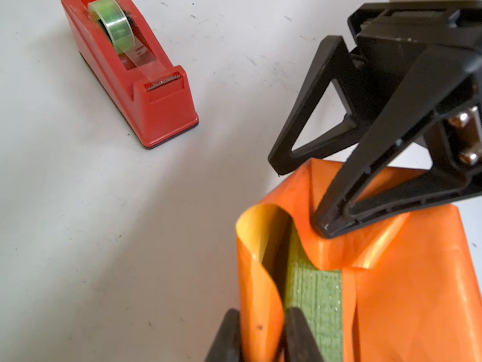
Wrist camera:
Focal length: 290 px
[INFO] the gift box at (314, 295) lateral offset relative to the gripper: Right 0.02 m
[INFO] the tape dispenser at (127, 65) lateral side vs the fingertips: Left
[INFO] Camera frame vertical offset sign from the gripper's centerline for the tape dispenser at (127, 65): Up
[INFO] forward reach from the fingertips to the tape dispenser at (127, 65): 0.22 m
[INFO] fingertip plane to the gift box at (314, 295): 0.02 m
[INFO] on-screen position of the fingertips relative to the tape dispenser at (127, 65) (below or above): Below
